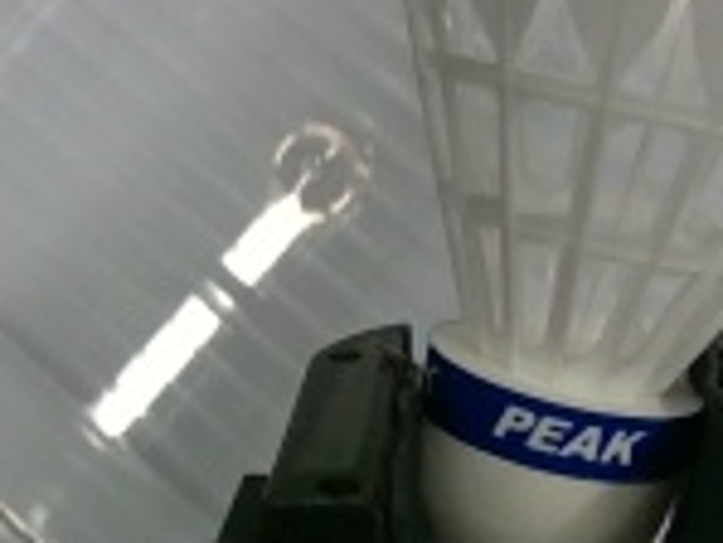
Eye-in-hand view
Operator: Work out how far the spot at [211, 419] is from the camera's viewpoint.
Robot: 23.7 centimetres
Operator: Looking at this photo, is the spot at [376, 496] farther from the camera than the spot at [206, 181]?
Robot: no
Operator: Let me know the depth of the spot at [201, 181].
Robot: 24.8 centimetres
